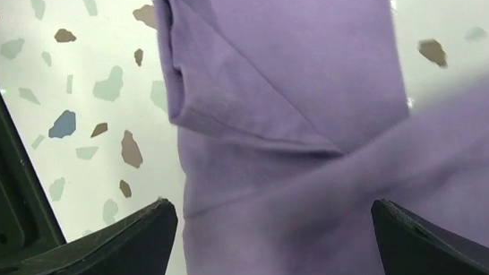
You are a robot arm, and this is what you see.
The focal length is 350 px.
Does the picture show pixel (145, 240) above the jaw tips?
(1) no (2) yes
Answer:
1
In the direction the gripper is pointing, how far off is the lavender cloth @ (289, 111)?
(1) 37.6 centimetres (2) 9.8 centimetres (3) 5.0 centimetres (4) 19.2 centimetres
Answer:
3
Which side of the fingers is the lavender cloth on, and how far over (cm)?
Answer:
right: 0.8 centimetres
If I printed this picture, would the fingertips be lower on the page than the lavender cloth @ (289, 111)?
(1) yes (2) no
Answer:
1
